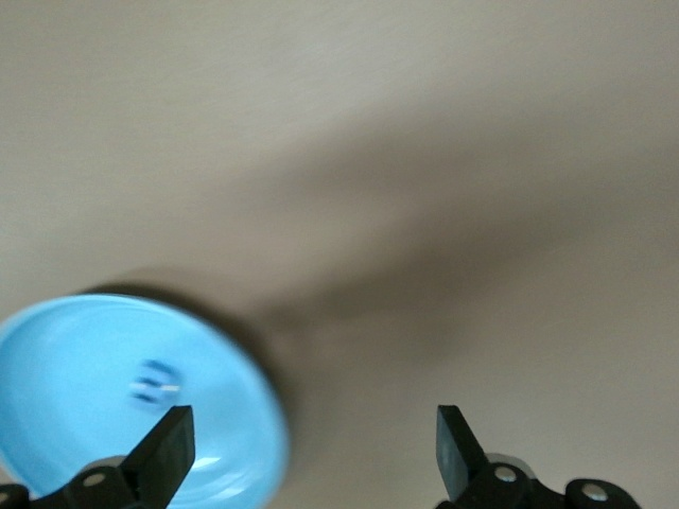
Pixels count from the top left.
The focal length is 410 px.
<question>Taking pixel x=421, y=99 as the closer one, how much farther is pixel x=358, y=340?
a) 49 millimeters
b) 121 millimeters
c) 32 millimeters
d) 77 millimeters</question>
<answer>a) 49 millimeters</answer>
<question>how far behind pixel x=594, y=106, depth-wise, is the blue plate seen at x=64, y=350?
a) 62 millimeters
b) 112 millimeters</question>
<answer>a) 62 millimeters</answer>
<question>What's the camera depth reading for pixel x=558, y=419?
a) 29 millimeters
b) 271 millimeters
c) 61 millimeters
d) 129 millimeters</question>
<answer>b) 271 millimeters</answer>
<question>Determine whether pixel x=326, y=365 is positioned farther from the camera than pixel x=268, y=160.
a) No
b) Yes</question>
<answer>b) Yes</answer>
